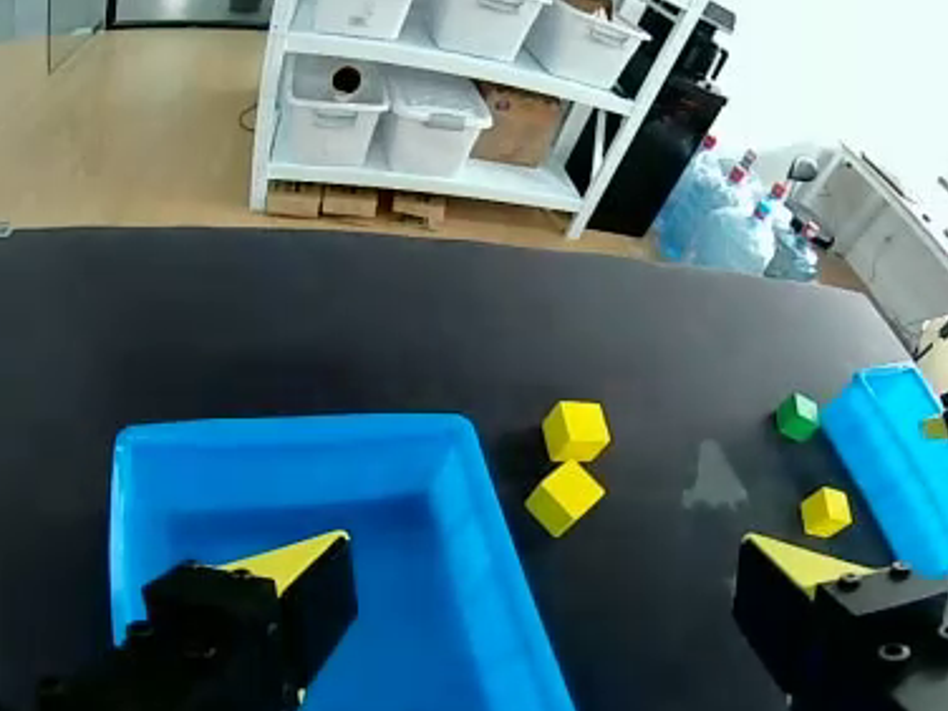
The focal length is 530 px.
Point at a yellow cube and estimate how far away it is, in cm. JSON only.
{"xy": [566, 490], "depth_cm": 30.0}
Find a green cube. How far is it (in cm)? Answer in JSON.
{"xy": [797, 414], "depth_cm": 44.5}
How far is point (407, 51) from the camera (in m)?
1.184
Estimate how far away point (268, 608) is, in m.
0.066
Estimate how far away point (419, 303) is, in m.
0.391
